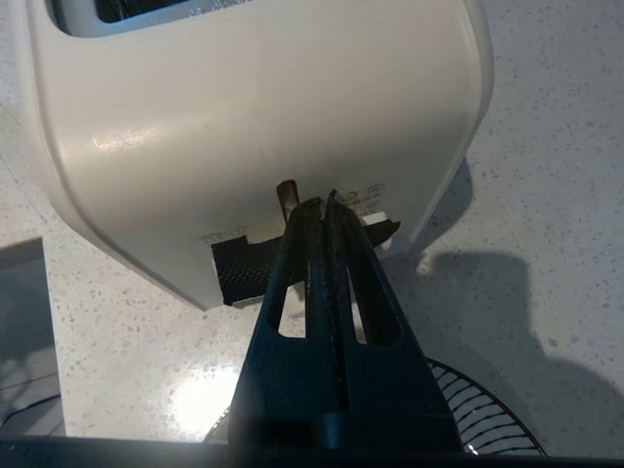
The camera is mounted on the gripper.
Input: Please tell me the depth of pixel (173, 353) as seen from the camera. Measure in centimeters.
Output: 23.7 centimeters.
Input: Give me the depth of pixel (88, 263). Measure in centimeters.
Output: Maybe 25.2 centimeters.
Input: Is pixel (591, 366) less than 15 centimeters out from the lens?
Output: no
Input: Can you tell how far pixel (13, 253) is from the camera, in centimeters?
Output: About 26.6 centimeters from the camera.
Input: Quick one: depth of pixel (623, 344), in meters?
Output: About 0.240 meters.
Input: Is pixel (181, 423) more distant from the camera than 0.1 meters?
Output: yes
